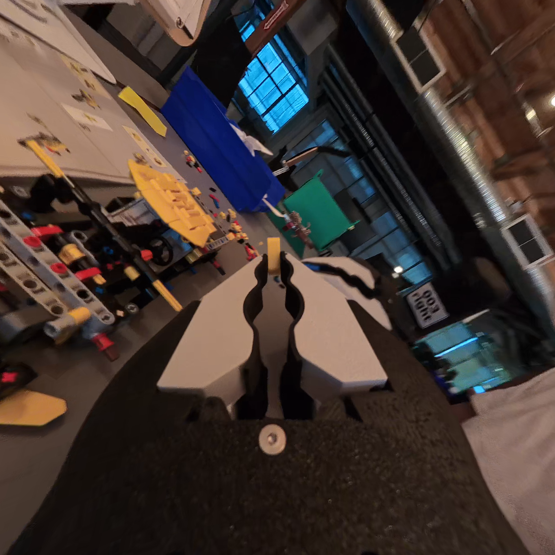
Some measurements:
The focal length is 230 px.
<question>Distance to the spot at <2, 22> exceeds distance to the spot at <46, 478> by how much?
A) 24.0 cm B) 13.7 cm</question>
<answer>B</answer>
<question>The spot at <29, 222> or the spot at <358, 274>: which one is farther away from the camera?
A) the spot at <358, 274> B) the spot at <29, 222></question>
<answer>A</answer>
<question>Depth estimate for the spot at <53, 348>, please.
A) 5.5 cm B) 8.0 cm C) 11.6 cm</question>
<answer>C</answer>
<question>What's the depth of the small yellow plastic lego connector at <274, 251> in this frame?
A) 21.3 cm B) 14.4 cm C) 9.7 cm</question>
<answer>B</answer>
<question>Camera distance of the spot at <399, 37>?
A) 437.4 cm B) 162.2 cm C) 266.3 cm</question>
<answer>C</answer>
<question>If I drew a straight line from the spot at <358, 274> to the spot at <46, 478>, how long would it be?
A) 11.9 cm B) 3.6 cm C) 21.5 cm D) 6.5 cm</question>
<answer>C</answer>
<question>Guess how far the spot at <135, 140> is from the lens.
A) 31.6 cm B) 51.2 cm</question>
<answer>A</answer>
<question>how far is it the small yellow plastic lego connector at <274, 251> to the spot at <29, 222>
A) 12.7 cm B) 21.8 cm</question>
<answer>A</answer>
